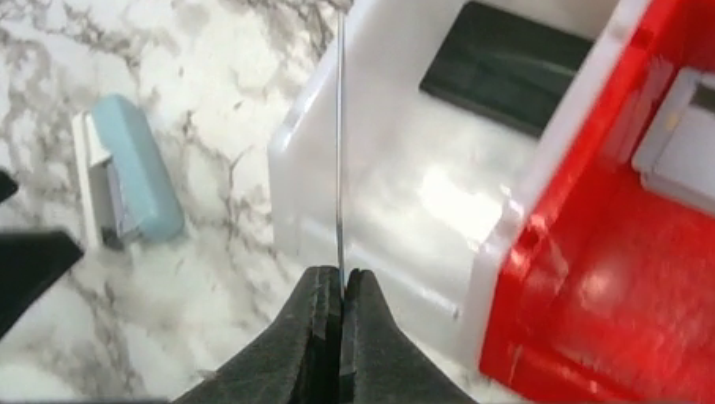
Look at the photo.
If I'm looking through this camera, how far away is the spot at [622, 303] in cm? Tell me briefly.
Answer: The camera is 30.7 cm from the spot at [622, 303].
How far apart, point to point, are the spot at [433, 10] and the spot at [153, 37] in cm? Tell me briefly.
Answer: Looks like 21.4 cm.
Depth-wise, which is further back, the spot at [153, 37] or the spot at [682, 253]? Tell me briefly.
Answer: The spot at [153, 37] is more distant.
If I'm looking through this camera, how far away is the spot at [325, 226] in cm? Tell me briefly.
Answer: 33.5 cm or so.
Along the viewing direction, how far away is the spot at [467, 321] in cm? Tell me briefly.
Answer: I'd say 28.3 cm.
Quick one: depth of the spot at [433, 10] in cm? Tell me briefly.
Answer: About 35.4 cm.
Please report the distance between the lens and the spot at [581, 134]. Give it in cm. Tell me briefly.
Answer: 25.9 cm from the camera.
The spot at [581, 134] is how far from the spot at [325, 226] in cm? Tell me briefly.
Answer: 13.2 cm or so.
